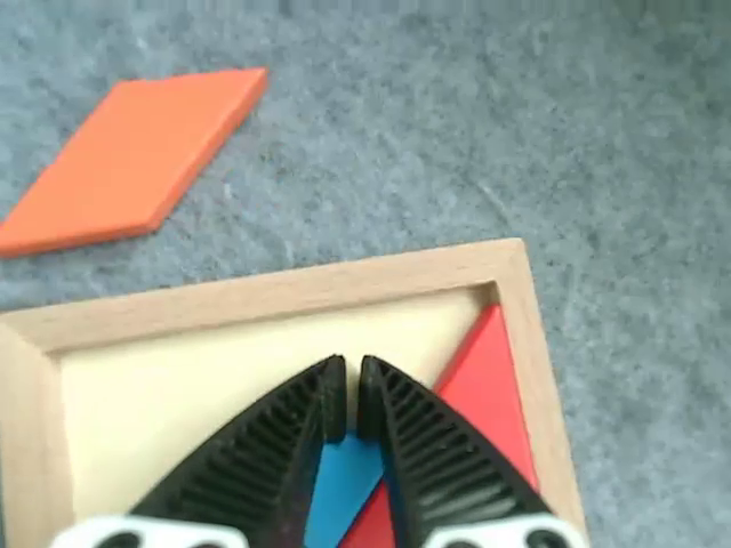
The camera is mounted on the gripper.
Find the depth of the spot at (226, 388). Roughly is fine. From where the picture was taken, the spot at (226, 388) is about 5 inches away.
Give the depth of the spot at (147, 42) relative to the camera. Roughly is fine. The z-distance from the camera to the spot at (147, 42) is 5 inches.
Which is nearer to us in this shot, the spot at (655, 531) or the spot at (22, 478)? Measured from the camera, the closer of the spot at (655, 531) and the spot at (22, 478) is the spot at (22, 478).
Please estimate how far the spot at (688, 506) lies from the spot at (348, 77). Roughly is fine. Measured point to point, the spot at (688, 506) and the spot at (348, 77) are 6 inches apart.
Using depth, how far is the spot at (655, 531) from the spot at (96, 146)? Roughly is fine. The Euclidean distance from the spot at (655, 531) to the spot at (96, 146) measures 6 inches.
